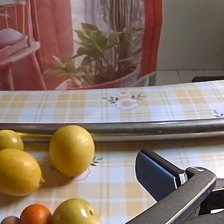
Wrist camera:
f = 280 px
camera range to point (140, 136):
38.5 cm
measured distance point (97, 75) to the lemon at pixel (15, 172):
70.3 cm
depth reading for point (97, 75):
96.5 cm
